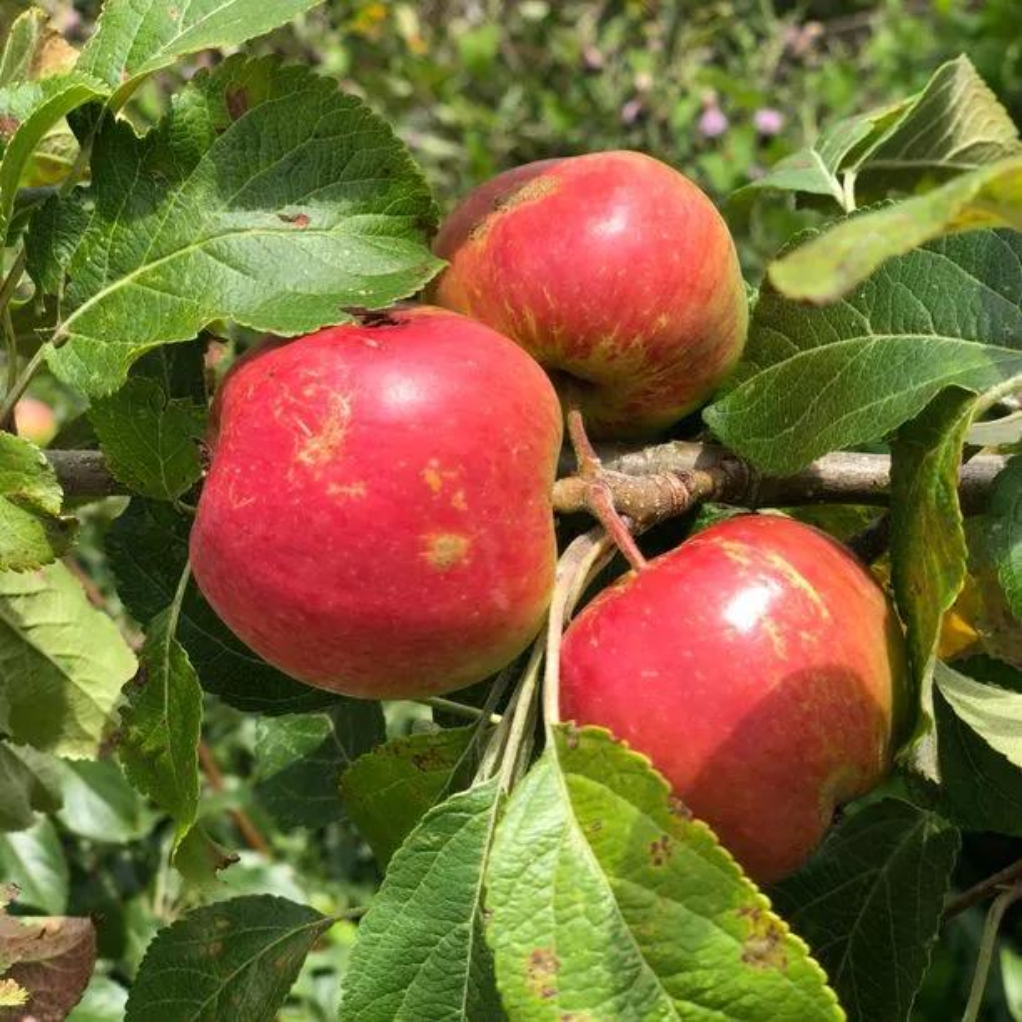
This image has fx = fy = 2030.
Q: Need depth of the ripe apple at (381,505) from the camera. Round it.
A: 36cm or so.
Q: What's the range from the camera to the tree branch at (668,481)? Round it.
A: Roughly 40cm.
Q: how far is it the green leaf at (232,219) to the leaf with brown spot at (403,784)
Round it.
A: Roughly 12cm in a straight line.
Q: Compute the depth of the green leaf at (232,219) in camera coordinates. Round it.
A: Close to 40cm.
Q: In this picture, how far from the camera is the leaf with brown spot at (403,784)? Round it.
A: The leaf with brown spot at (403,784) sits about 41cm away.
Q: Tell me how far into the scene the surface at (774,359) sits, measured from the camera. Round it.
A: I'd say 41cm.
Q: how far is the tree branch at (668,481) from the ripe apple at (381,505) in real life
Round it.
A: Roughly 7cm in a straight line.
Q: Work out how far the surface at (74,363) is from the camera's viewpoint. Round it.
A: About 40cm from the camera.
